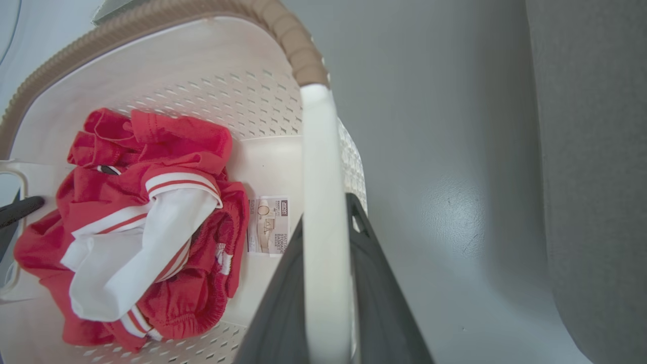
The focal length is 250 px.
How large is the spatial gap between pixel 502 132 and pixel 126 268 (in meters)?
0.311

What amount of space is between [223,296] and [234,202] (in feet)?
0.277

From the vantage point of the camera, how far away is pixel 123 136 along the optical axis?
8.17 inches

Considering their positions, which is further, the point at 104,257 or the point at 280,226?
the point at 280,226

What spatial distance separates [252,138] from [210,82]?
75 mm

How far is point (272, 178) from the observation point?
0.242m

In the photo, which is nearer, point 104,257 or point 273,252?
point 104,257

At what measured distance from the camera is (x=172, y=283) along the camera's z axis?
0.656 ft

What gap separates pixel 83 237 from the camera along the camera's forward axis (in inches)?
6.86

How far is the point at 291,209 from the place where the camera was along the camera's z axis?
0.237 m

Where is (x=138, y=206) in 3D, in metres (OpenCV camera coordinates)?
(-0.146, 0.021, 0.192)

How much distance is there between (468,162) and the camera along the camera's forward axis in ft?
0.701

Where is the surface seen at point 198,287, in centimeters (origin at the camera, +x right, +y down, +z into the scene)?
(-10.5, 9.0, 20.5)

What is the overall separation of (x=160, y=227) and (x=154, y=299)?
0.062 m

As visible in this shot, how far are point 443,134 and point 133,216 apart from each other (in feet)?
0.875

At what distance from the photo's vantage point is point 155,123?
20.0cm

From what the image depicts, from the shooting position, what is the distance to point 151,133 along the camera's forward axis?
0.651 feet

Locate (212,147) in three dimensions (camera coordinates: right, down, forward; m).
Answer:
(-0.102, -0.030, 0.224)

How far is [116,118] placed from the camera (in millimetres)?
202

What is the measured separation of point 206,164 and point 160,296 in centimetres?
11.1
